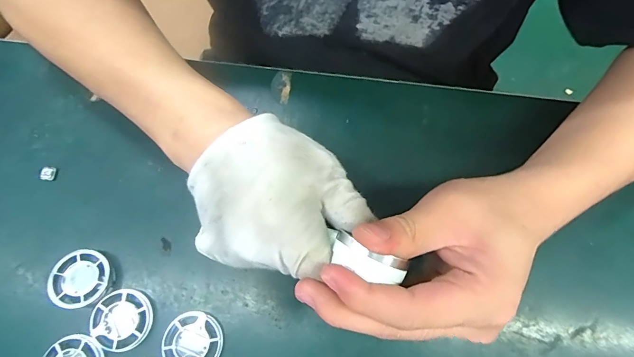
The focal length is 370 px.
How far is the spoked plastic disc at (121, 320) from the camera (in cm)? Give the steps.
Edge pixels: (89, 320), (153, 320)
Physical size ≈ 4.3 cm
Size in the image = 153 - 89 = 64 px
Depth = focal length × physical size / size in the image = 370 × 4.3 / 64 = 24.9 cm
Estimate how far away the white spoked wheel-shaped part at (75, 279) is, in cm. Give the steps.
Edge pixels: (47, 279), (109, 279)
Physical size ≈ 4.3 cm
Size in the image = 109 - 47 = 62 px
Depth = focal length × physical size / size in the image = 370 × 4.3 / 62 = 25.7 cm
